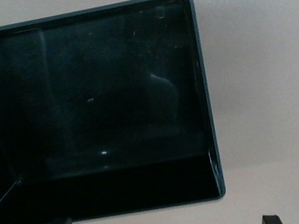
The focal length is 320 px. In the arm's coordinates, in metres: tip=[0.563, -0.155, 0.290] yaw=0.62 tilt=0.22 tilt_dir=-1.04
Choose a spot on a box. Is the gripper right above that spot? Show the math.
Box: at (87, 194)
Going straight down, the gripper lands at: (182, 79)
Error right in the picture ≈ -0.128 m
Error up in the picture ≈ -0.143 m
Picture right, in the arm's axes = (cos(yaw), sin(yaw)) = (cos(0.62), sin(0.62)) = (0.814, 0.581)
Picture up, in the arm's axes = (-sin(yaw), cos(yaw)) = (-0.581, 0.814)
Move = error right × picture right + error up × picture up = -0.128 × (0.814, 0.581) + (-0.143) × (-0.581, 0.814) = (-0.021, -0.191) m
Goal = tip + move = (0.563, -0.155) + (-0.021, -0.191) = (0.542, -0.346) m
Distance to move = √((-0.021)² + (-0.191)²) = 0.192 m
Lined up (within 0.02 m)? 0.192 ≥ 0.02, so no
